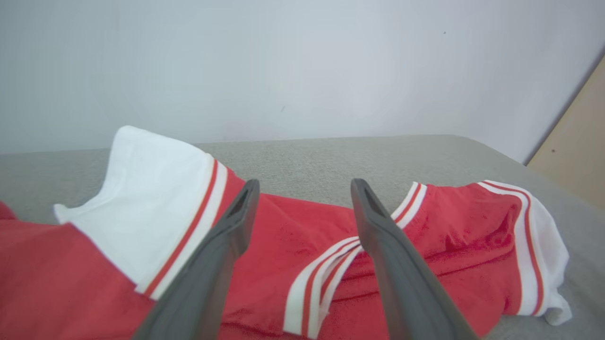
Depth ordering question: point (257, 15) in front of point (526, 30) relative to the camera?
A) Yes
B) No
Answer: A) Yes
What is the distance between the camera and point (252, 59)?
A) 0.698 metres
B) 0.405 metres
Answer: B) 0.405 metres
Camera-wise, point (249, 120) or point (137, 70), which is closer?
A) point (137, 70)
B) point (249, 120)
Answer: A) point (137, 70)
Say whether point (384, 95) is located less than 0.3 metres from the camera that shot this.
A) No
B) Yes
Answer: A) No
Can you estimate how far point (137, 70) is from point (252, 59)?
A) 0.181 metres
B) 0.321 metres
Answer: A) 0.181 metres
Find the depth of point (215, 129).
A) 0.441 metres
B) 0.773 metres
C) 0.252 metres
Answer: A) 0.441 metres
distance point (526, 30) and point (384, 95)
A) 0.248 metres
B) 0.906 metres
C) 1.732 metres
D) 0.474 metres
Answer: D) 0.474 metres
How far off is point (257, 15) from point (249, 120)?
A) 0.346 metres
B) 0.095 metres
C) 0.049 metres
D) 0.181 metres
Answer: D) 0.181 metres
